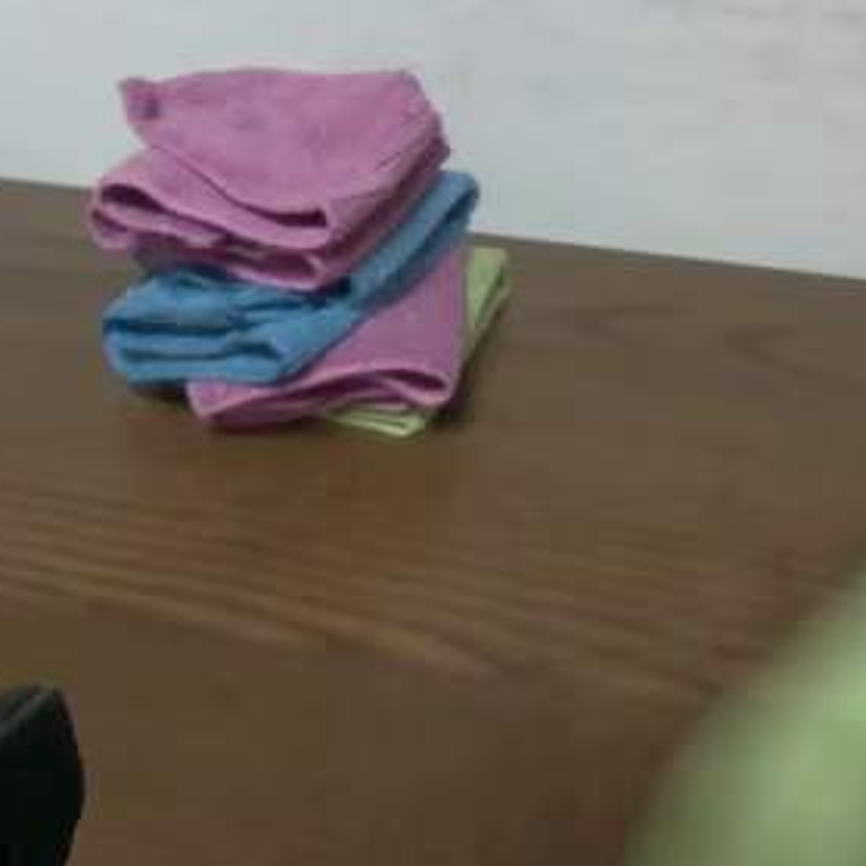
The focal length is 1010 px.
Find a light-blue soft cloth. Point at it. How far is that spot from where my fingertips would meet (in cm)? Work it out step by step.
Where the fingertips would meet: at (520, 743), depth ≈ 9.5 cm
Light-blue soft cloth: at (218, 327), depth ≈ 40.6 cm
Ahead = object depth − fingertip depth = 40.6 − 9.5 = 31.1 cm
Right of the fingertips ≈ -12.4 cm
Down from the fingertips ≈ -5.8 cm
Total distance = √(ahead² + right² + down²) = √(31.1² + (-12.4)² + (-5.8)²) = 34.0 cm
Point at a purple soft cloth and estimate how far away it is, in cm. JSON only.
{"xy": [389, 367], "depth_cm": 40.8}
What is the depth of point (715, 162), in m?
0.62
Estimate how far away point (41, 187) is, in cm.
65.6
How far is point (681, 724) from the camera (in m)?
0.31
